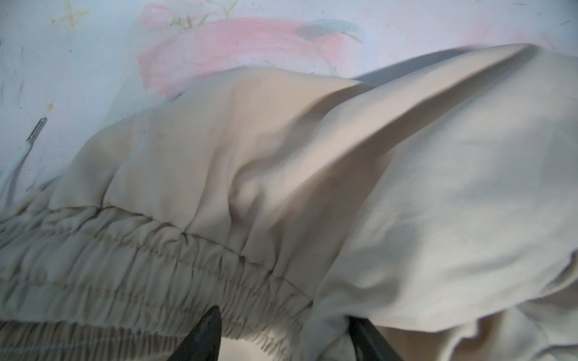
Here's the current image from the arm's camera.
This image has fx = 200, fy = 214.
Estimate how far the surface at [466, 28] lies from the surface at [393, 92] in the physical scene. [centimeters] 9.6 cm or so.
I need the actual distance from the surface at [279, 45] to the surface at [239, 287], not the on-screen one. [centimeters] Roughly 17.0 cm in a straight line.
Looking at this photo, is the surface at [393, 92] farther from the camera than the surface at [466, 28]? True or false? False.
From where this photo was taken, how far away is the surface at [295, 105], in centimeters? Approximately 14.2 cm.
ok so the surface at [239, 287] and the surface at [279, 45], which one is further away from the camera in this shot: Farther: the surface at [279, 45]
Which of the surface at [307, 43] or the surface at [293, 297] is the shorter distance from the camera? That would be the surface at [293, 297].
